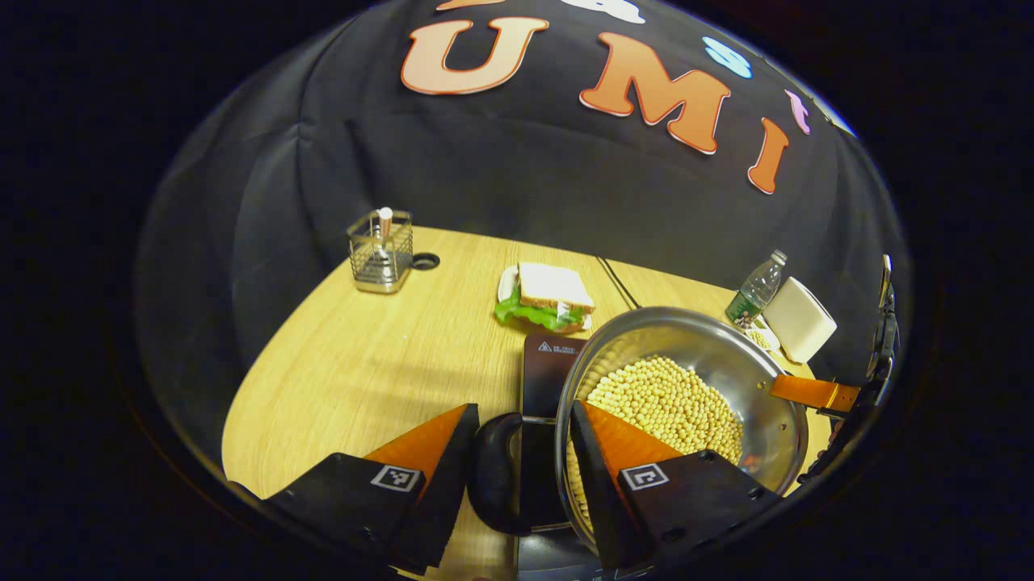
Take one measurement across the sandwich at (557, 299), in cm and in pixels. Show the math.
Physical span ≈ 15.0 cm
Edges: (499, 288), (594, 306)
Span in pixels = √((594 - 499)² + (306 - 288)²) = 97 px
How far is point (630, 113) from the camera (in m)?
0.381
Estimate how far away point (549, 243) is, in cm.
62.2
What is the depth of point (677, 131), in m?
0.387
